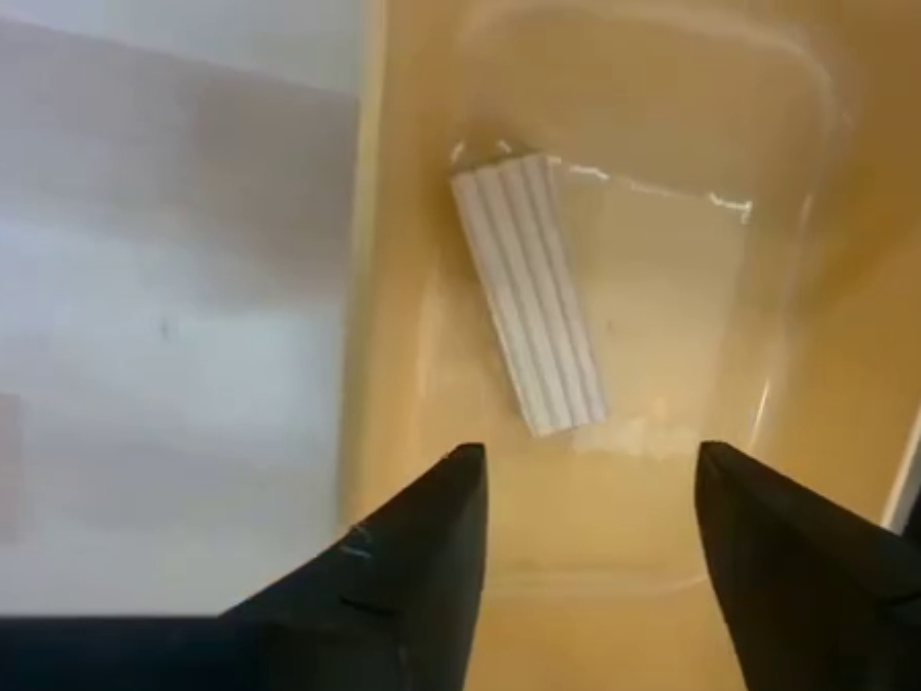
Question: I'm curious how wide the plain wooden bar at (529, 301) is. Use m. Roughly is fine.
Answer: about 0.02 meters

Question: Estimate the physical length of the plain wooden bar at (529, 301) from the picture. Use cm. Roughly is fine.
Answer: about 7 centimeters

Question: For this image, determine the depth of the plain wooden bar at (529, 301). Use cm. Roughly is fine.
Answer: about 17 centimeters

